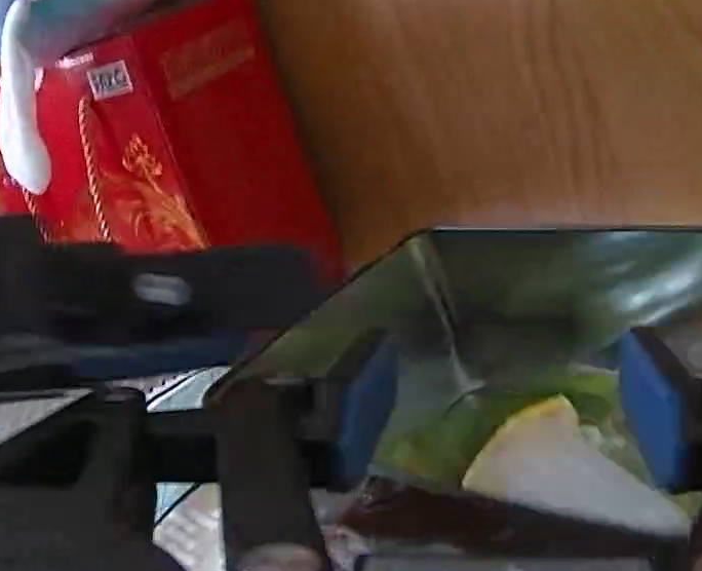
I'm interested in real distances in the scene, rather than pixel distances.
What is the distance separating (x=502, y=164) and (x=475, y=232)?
13.1 centimetres

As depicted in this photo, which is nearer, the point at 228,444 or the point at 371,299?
the point at 228,444

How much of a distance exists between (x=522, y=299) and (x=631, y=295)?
4.6cm

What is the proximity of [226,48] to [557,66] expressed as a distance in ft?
0.581

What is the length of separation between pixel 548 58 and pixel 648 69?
1.98 inches

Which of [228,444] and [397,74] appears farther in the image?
[397,74]

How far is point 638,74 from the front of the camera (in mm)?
335

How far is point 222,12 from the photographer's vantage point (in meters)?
0.395

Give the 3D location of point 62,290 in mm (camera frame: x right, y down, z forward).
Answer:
(-47, 2, 118)

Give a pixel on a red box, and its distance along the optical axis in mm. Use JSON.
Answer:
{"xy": [186, 132], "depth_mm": 377}

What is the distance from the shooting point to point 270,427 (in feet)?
0.288

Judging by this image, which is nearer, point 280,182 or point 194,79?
point 194,79

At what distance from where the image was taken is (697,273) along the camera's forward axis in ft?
0.762

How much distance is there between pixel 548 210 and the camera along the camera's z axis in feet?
1.339

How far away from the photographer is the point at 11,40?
331 millimetres

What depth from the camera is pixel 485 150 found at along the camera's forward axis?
1.329 ft

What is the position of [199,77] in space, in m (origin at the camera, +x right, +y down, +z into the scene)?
(-0.081, -0.104, 0.382)

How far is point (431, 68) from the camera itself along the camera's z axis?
1.284 feet
